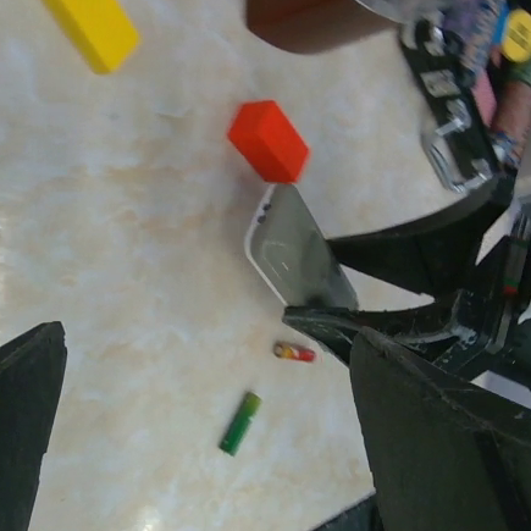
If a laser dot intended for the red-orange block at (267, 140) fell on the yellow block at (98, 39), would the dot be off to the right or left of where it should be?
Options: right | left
left
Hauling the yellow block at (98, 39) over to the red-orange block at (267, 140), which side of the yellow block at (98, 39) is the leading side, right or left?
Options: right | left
right
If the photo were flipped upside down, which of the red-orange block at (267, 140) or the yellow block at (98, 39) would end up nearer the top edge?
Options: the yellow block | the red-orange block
the red-orange block
